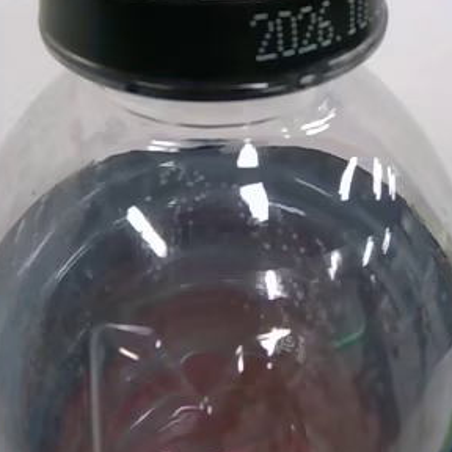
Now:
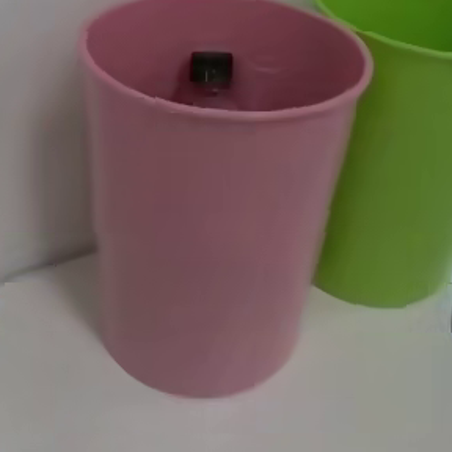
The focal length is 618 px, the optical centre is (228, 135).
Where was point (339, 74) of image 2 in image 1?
out of view
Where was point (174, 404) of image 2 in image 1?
out of view
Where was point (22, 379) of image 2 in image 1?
out of view
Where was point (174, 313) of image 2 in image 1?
out of view
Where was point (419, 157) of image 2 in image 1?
out of view
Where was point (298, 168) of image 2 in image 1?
out of view
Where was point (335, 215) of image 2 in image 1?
out of view
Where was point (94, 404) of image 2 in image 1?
out of view
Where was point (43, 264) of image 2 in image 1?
out of view
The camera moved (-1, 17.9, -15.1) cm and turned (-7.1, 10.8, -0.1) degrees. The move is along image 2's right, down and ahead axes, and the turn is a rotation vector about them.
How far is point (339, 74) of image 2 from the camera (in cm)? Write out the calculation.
In image 1: out of view, so can't triangulate
Estimated depth ≈ 37.7 cm
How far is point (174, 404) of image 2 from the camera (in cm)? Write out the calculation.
In image 1: out of view, so can't triangulate
Estimated depth ≈ 40.1 cm
